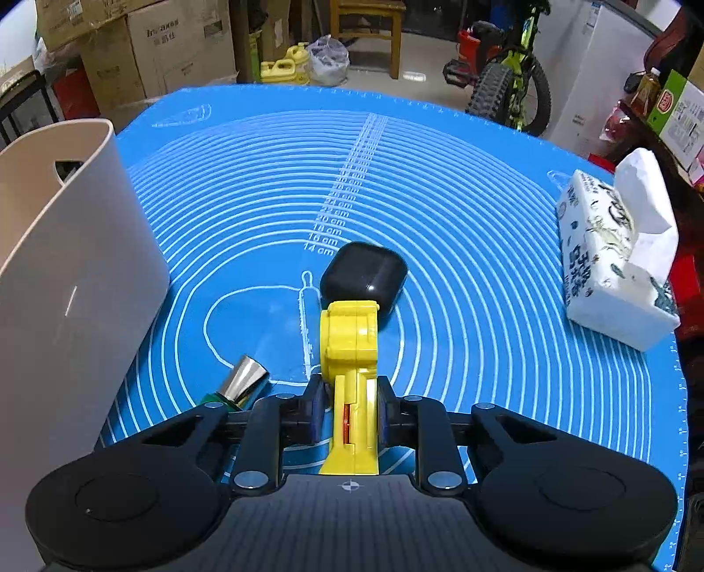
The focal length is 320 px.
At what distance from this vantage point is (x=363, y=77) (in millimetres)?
1419

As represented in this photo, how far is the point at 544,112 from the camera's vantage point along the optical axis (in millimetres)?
901

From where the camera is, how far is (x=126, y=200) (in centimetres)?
12.5

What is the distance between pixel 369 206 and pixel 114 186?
0.178 m

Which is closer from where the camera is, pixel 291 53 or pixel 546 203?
pixel 546 203

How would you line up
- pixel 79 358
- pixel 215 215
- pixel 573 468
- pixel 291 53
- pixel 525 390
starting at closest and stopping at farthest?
1. pixel 573 468
2. pixel 79 358
3. pixel 525 390
4. pixel 215 215
5. pixel 291 53

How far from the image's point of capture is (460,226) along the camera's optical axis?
233 mm

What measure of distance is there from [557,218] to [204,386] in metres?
0.309

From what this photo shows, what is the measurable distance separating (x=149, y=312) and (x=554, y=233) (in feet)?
1.018

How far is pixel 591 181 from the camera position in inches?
7.90

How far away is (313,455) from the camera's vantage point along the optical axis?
15.2cm

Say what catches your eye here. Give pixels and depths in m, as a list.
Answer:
- black case (363,277): 0.174 m
- yellow toy (352,352): 0.124 m

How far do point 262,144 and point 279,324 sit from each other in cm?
20.1

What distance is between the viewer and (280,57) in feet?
3.563

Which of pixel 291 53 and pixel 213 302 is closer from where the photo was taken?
pixel 213 302

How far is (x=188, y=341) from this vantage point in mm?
181

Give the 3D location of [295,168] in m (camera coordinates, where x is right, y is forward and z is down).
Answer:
(-0.047, 0.263, -0.122)

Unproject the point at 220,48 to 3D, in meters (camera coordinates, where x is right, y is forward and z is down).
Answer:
(-0.388, 0.694, -0.782)
